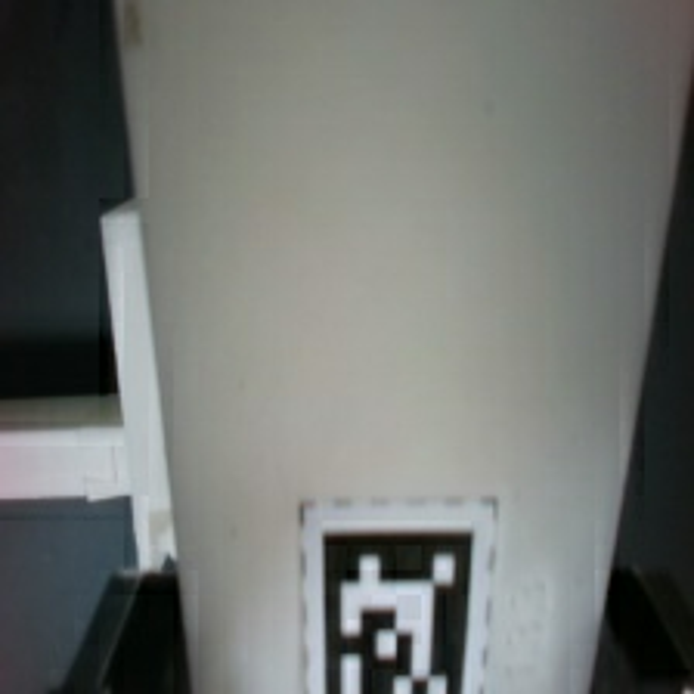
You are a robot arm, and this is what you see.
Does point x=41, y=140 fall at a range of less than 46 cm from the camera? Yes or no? Yes
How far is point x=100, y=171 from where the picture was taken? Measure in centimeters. 24.9 cm
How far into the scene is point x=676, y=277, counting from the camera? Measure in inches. 10.1 in
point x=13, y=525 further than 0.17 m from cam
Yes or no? Yes
